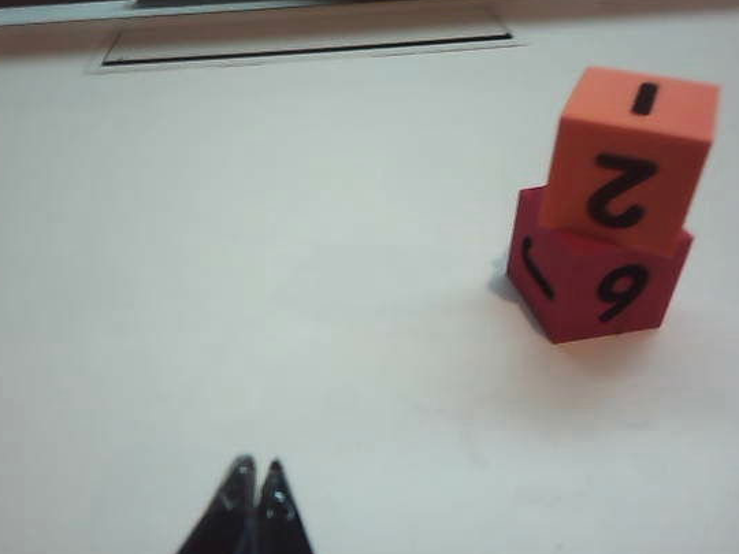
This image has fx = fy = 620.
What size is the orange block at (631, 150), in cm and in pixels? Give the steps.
Real size ≈ 6.8 cm
Edge pixels: (612, 241), (647, 75)
Apparent size = sqrt((647 - 612)^2 + (241 - 75)^2) = 170 px
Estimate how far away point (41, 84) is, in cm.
54.2
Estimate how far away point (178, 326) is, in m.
0.294
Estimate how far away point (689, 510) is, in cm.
21.0
